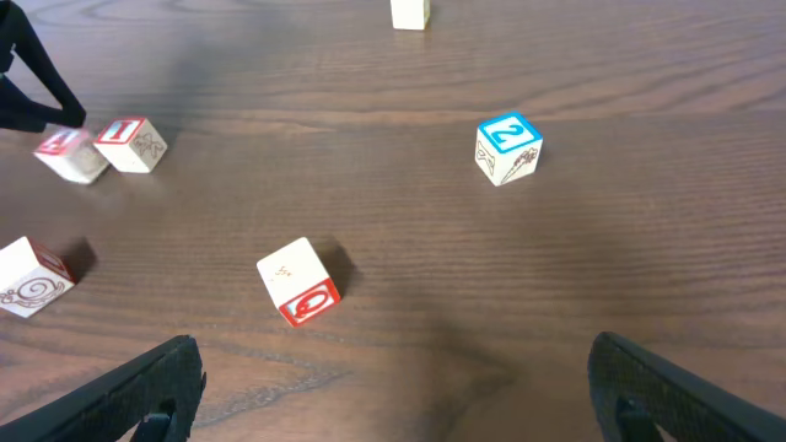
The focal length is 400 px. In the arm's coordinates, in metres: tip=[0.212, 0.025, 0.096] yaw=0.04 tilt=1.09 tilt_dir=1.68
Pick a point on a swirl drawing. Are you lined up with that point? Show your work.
Swirl drawing: pixel (39, 290)
Spot straight below the gripper: (420, 440)
Offset right in the picture ≈ -0.221 m
Offset up in the picture ≈ 0.076 m
Picture right, in the arm's axes = (cos(yaw), sin(yaw)) = (cos(0.04), sin(0.04)) = (0.999, 0.040)
Picture up, in the arm's axes = (-sin(yaw), cos(yaw)) = (-0.040, 0.999)
Move = offset right × picture right + offset up × picture up = -0.221 × (0.999, 0.040) + 0.076 × (-0.040, 0.999) = (-0.224, 0.067) m
Target = tip + move = (0.212, 0.025) + (-0.224, 0.067) = (-0.012, 0.092) m
Length of the move = √((-0.224)² + 0.067²) = 0.234 m
Lined up (within 0.02 m)? 0.234 ≥ 0.02, so no
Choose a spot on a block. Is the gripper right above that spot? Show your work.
Block: pixel (296, 278)
Spot straight below the gripper: (420, 440)
Offset right in the picture ≈ -0.059 m
Offset up in the picture ≈ 0.070 m
Picture right, in the arm's axes = (cos(yaw), sin(yaw)) = (cos(0.04), sin(0.04)) = (0.999, 0.040)
Picture up, in the arm's axes = (-sin(yaw), cos(yaw)) = (-0.040, 0.999)
Move = offset right × picture right + offset up × picture up = -0.059 × (0.999, 0.040) + 0.070 × (-0.040, 0.999) = (-0.062, 0.068) m
Target = tip + move = (0.212, 0.025) + (-0.062, 0.068) = (0.150, 0.093) m
Length of the move = √((-0.062)² + 0.068²) = 0.092 m
Lined up (within 0.02 m)? 0.092 ≥ 0.02, so no
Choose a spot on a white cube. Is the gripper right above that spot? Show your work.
White cube: pixel (509, 145)
Spot straight below the gripper: (420, 440)
Offset right in the picture ≈ 0.060 m
Offset up in the picture ≈ 0.150 m
Picture right, in the arm's axes = (cos(yaw), sin(yaw)) = (cos(0.04), sin(0.04)) = (0.999, 0.040)
Picture up, in the arm's axes = (-sin(yaw), cos(yaw)) = (-0.040, 0.999)
Move = offset right × picture right + offset up × picture up = 0.060 × (0.999, 0.040) + 0.150 × (-0.040, 0.999) = (0.054, 0.152) m
Target = tip + move = (0.212, 0.025) + (0.054, 0.152) = (0.266, 0.177) m
Length of the move = √(0.054² + 0.152²) = 0.161 m
Lined up (within 0.02 m)? 0.161 ≥ 0.02, so no
